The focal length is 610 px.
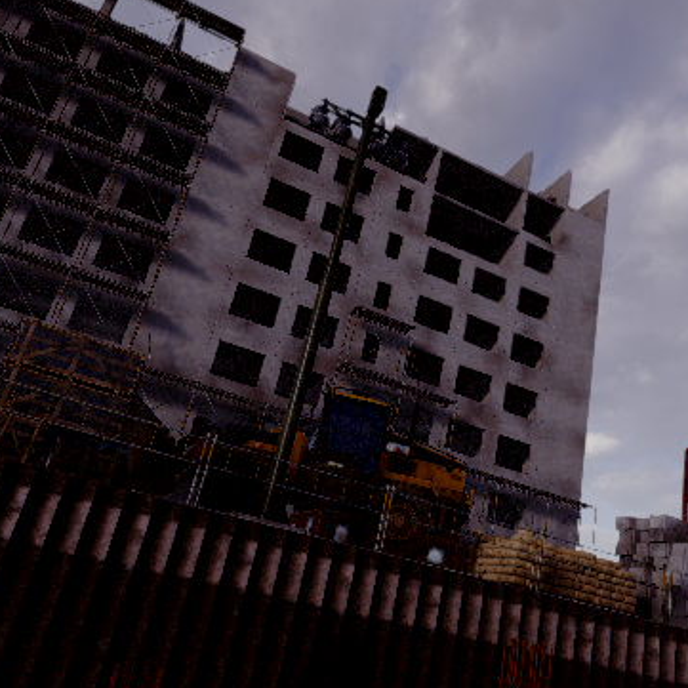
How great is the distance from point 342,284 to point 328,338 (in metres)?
4.36

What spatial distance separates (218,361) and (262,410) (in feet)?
25.0

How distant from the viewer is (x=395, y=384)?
129ft

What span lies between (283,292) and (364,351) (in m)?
9.07

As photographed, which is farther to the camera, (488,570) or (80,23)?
(80,23)

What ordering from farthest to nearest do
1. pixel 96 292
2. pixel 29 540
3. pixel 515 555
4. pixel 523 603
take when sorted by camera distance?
pixel 96 292 > pixel 515 555 > pixel 523 603 > pixel 29 540

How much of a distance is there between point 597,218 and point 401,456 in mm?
44257

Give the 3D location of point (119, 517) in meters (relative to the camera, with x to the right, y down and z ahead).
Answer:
(-3.92, 3.06, 10.66)

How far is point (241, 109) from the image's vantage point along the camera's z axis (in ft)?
139

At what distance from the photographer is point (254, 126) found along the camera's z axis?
4240cm

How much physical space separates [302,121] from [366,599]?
43620 millimetres

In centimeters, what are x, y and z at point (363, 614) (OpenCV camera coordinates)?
(38, 532, 1158)

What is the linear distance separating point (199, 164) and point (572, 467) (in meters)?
33.1

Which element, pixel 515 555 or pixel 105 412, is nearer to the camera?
pixel 105 412

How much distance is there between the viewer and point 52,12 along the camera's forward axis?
1554 inches

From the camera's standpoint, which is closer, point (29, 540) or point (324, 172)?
point (29, 540)

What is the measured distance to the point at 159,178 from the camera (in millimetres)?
38640

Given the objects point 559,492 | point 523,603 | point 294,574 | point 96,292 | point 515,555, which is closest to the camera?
point 294,574

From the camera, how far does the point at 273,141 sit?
42561 mm

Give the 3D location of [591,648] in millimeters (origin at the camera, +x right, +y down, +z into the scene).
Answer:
(5590, 6883, 13043)

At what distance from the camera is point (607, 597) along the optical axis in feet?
48.5

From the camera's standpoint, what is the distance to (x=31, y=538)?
10.2 metres

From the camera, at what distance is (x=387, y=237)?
143 feet
